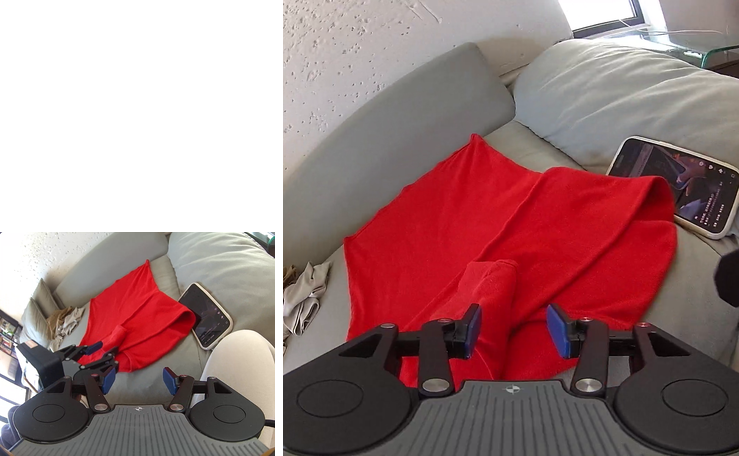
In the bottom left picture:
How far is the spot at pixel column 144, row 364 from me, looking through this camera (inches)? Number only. 10.1
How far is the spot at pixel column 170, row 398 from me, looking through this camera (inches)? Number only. 8.5
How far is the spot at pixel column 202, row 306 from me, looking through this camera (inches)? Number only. 9.5
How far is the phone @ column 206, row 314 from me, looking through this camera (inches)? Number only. 9.0
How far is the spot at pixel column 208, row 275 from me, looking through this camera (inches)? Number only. 9.3
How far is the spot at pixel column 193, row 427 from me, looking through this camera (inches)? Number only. 1.7
